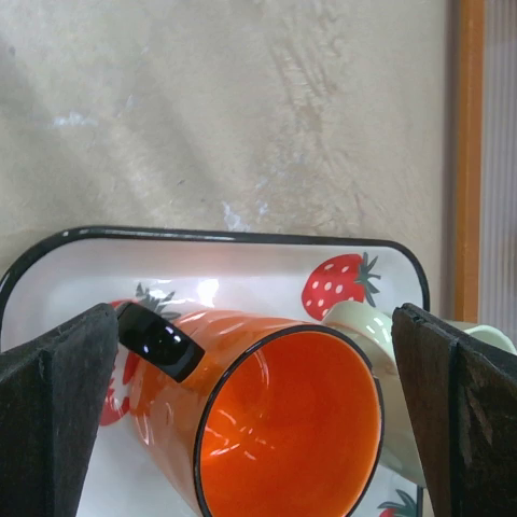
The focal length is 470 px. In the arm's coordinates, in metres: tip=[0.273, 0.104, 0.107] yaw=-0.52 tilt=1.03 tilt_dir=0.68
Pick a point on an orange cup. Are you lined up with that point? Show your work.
Orange cup: at (254, 388)
Spot straight below the gripper: (155, 301)
Gap right in the image ≈ 0.054 m
Gap up in the image ≈ -0.048 m
Image right, in the arm's axes = (cos(yaw), sin(yaw)) = (cos(-0.52), sin(-0.52)) = (0.868, -0.497)
Image up, in the arm's axes = (-sin(yaw), cos(yaw)) = (0.497, 0.868)
Move = gap right × image right + gap up × image up = 0.054 × (0.868, -0.497) + (-0.048) × (0.497, 0.868) = (0.023, -0.069) m
Target = tip + move = (0.273, 0.104) + (0.023, -0.069) = (0.296, 0.035) m
Distance to move = √(0.023² + (-0.069)²) = 0.073 m
Lined up (within 0.02 m)? 0.073 ≥ 0.02, so no
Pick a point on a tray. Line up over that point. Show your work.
Tray: at (178, 269)
Spot straight below the gripper: (155, 301)
Gap right in the image ≈ 0.012 m
Gap up in the image ≈ 0.016 m
Image right, in the arm's axes = (cos(yaw), sin(yaw)) = (cos(-0.52), sin(-0.52)) = (0.868, -0.497)
Image up, in the arm's axes = (-sin(yaw), cos(yaw)) = (0.497, 0.868)
Move = gap right × image right + gap up × image up = 0.012 × (0.868, -0.497) + 0.016 × (0.497, 0.868) = (0.018, 0.008) m
Target = tip + move = (0.273, 0.104) + (0.018, 0.008) = (0.291, 0.112) m
Distance to move = √(0.018² + 0.008²) = 0.01970 m
Lined up before moving (within 0.02 m)? 0.01970 < 0.02, so yes
